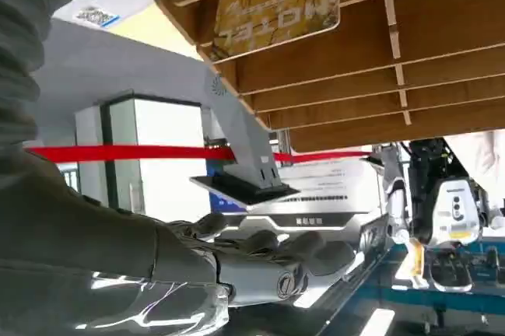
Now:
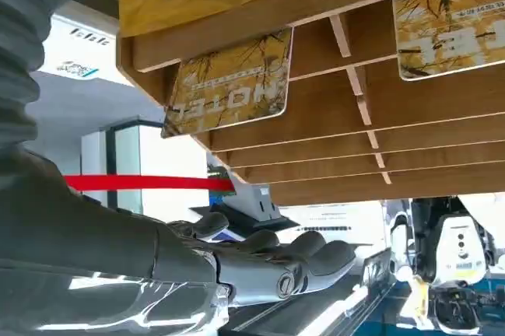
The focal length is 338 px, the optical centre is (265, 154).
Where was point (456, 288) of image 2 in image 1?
[451, 248]
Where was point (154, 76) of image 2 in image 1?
[187, 13]
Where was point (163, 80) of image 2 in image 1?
[195, 17]
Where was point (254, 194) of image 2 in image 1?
[255, 162]
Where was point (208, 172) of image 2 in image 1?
[205, 145]
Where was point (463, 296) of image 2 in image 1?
[457, 256]
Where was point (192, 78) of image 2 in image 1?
[236, 6]
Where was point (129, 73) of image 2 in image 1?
[166, 7]
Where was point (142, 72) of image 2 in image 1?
[179, 6]
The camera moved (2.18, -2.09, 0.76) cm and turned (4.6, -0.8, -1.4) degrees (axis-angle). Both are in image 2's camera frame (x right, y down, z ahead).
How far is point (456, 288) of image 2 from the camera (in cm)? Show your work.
In image 1: (451, 248)
Lens distortion: small
Without the rotation = (451, 248) rotated by (-4.6, 0.8, 1.4) degrees = (460, 284)
Shift in x = 460 − 456 = 4 px, too small to triangulate
Estimated depth ≈ 181.8 cm
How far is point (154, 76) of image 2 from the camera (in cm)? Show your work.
In image 1: (187, 13)
Lens distortion: small
Without the rotation = (187, 13) rotated by (-4.6, 0.8, 1.4) degrees = (197, 43)
Shift in x = 197 − 154 = 43 px
Pixels from centre = 197 − 265 = -68 px
Depth = (focal length × move right − pixels from centre × move ahead) / shift = (338 × 2.18 − (-68) × 0.76) / 43 = (736.84 − (-51.68)) / 43 = 788.52 / 43 = 18.3 cm
